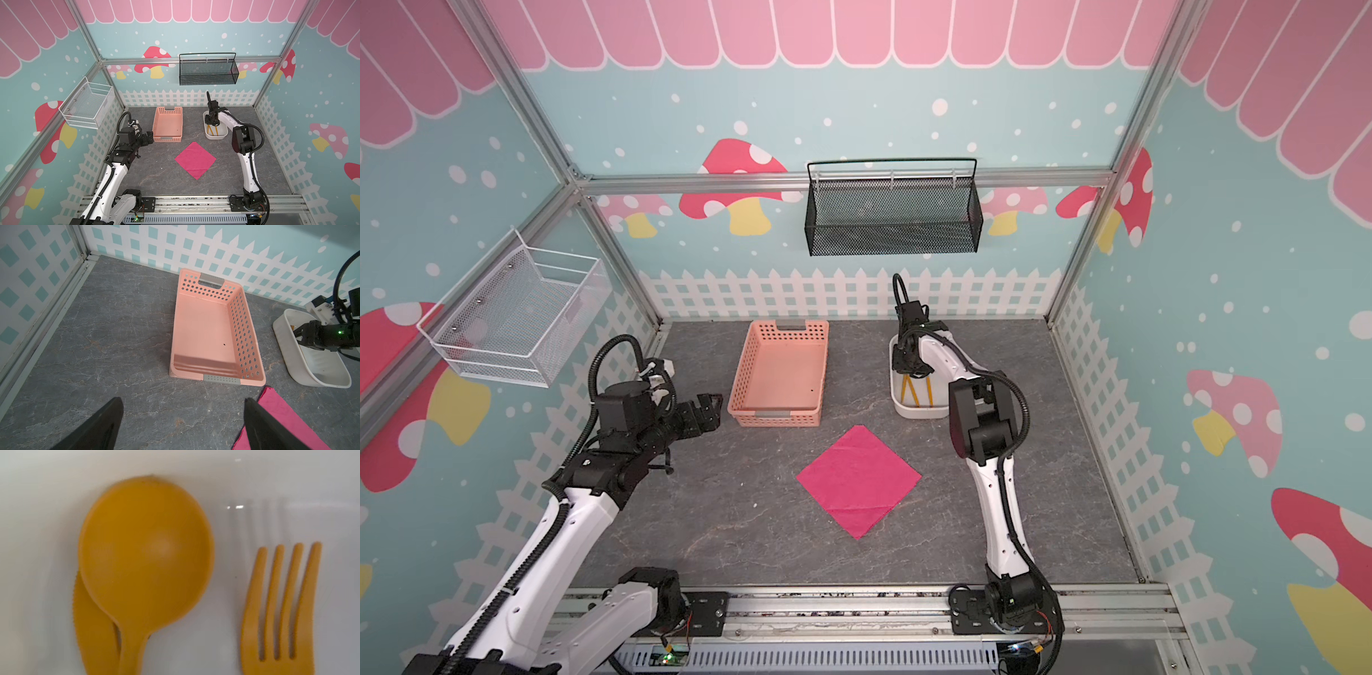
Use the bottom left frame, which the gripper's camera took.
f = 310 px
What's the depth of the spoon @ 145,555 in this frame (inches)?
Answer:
3.6 in
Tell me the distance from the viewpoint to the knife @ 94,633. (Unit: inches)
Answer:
3.9 in
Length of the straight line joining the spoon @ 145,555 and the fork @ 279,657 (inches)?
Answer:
2.2 in
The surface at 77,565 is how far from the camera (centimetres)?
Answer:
10.1 cm
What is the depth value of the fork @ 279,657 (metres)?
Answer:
0.107 m
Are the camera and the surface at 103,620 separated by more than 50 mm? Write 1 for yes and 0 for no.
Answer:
1
